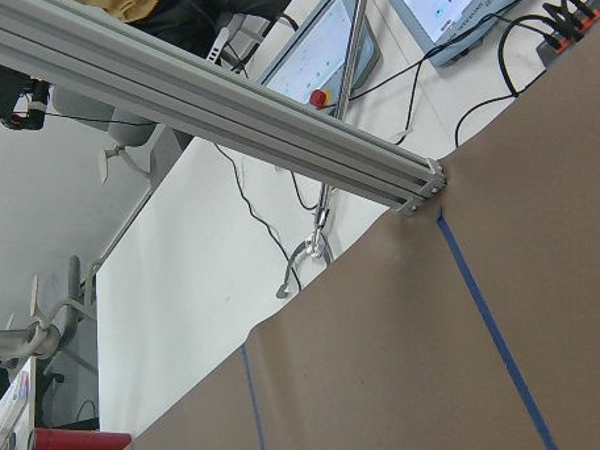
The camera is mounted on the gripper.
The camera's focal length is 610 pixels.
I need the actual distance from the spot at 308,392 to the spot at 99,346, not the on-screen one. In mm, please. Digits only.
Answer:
1061
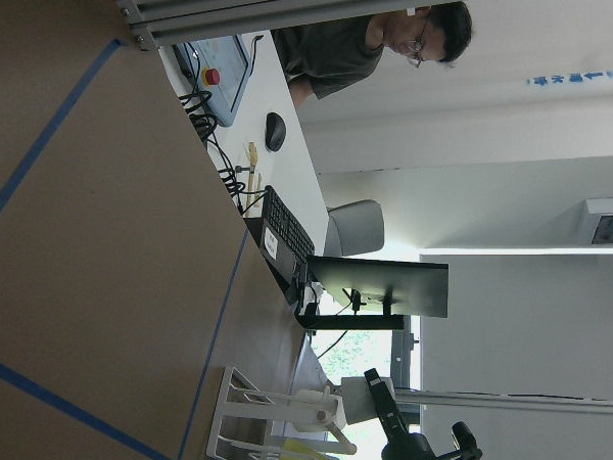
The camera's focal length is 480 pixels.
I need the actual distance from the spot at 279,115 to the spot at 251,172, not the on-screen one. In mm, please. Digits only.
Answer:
289
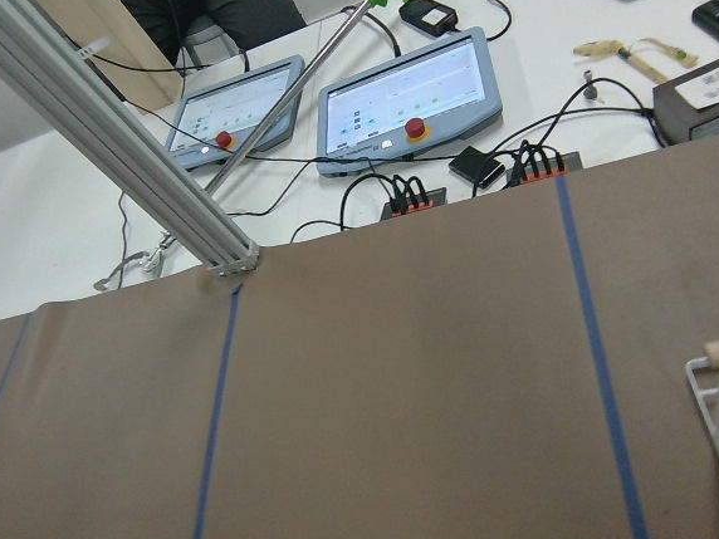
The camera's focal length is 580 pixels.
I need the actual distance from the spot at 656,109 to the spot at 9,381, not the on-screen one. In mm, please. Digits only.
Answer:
930
